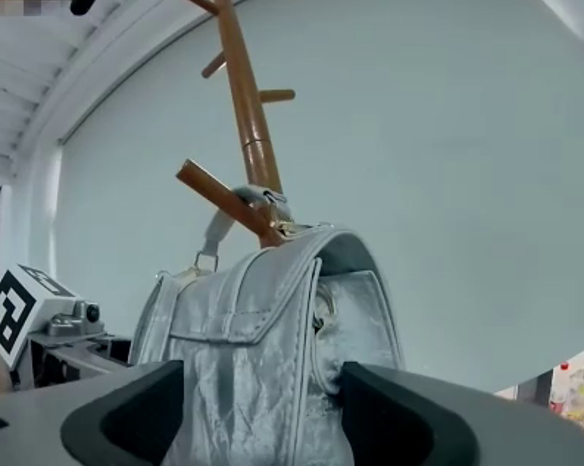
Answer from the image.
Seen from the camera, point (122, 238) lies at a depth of 90 centimeters.
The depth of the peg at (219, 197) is 16 centimeters.
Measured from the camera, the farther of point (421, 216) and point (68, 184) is point (68, 184).
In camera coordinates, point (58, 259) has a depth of 111 centimeters.
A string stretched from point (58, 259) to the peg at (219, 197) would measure 195 centimeters.
